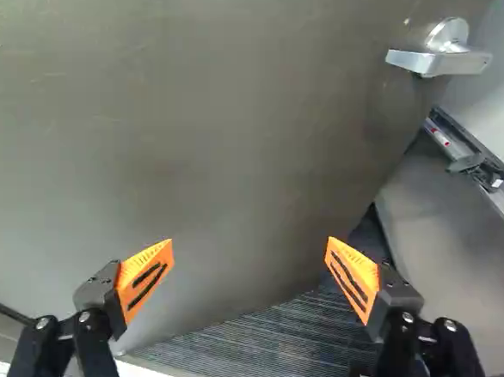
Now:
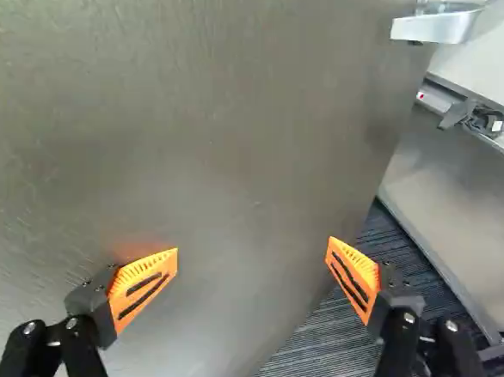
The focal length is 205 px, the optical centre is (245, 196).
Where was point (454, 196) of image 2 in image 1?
[449, 248]
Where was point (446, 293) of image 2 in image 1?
hidden
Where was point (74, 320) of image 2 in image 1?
on the gripper
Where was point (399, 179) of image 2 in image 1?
[408, 221]
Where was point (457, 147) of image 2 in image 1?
[468, 204]
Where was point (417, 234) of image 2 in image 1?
[404, 274]
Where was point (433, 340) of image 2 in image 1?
on the gripper
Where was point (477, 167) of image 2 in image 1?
[479, 226]
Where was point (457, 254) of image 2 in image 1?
[432, 301]
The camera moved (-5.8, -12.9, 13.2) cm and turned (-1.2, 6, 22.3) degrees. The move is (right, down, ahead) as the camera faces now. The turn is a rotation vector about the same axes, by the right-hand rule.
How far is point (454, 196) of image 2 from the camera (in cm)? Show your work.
In image 1: (449, 248)
Lens distortion: small
Without the rotation = (449, 248) rotated by (1.2, -6, -22.3) degrees = (413, 169)
Parallax in x = 413 - 454 = -41 px
Pixels from centre = 413 - 245 = 168 px
Depth = (focal length × move right - pixels from centre × move ahead) / parallax = (205 × (-5.8) - 168 × 13.2) / (-41) = (-1189 - 2217.6) / (-41) = -3406.6 / (-41) = 83.1 cm
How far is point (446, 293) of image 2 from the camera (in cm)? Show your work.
In image 1: hidden, so can't triangulate
Depth by eye ≈ 87.3 cm
